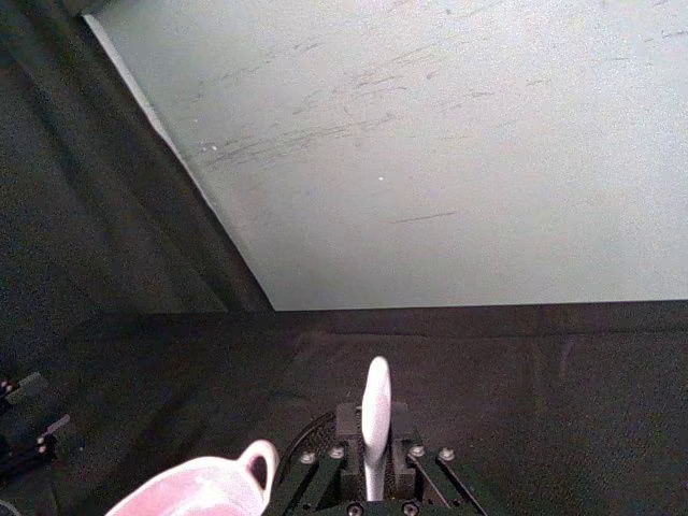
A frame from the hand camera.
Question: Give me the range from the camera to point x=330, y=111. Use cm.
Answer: ~71.2cm

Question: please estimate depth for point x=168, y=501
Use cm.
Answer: ~33.3cm

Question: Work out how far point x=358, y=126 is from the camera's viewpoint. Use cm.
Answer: ~70.8cm

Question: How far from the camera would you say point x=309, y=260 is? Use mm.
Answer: ~951mm

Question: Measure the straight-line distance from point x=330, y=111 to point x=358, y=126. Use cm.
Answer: ~5.4cm

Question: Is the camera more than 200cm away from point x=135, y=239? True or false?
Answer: false

